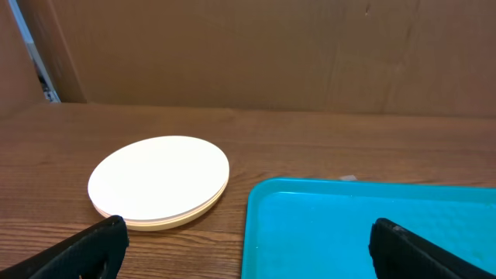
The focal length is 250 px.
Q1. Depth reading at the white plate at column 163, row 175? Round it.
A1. 38 centimeters

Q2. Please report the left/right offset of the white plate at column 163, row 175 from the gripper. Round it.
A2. 13 centimeters left

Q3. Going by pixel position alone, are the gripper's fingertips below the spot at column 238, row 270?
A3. no

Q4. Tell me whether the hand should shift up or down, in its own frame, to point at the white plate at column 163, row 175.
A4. down

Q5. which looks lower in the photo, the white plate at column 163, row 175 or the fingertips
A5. the fingertips

